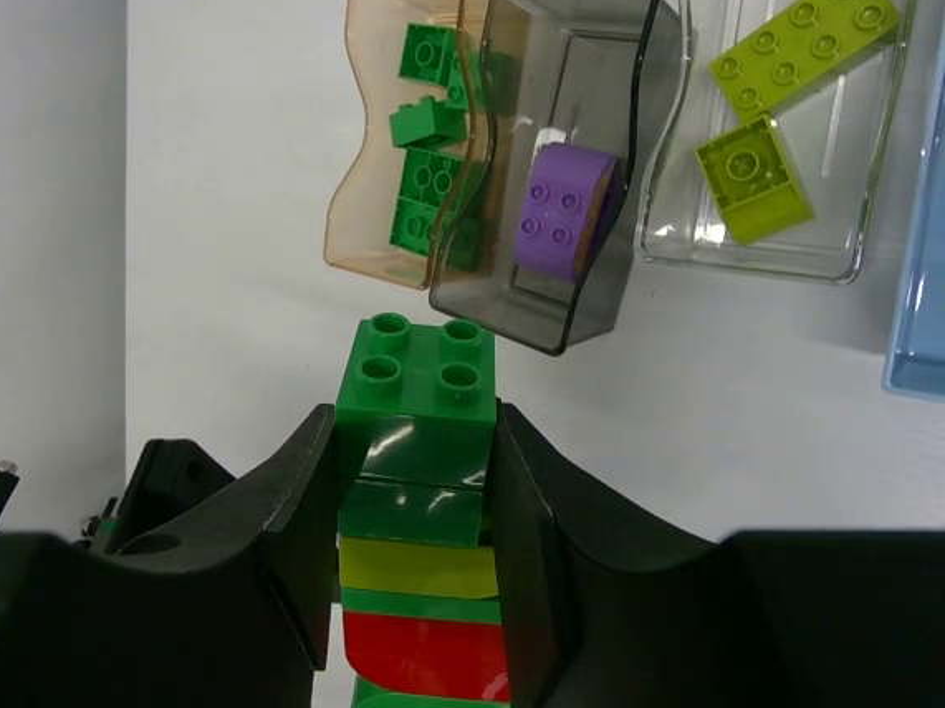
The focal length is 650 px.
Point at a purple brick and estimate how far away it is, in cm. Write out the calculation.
Location: (561, 212)
Edge pixels: (551, 276), (583, 148)
Size in pixels = √((583 − 551)² + (276 − 148)²) = 132 px
Actual size ≈ 6.1 cm
Distance = focal length × actual size / size in pixels = 650 × 6.1 / 132 = 30.0 cm
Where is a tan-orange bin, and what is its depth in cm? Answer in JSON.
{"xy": [374, 113], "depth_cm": 38.4}
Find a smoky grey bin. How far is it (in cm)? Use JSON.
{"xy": [598, 80], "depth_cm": 33.7}
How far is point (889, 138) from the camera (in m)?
0.261
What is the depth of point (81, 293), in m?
0.721
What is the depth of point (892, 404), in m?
0.270
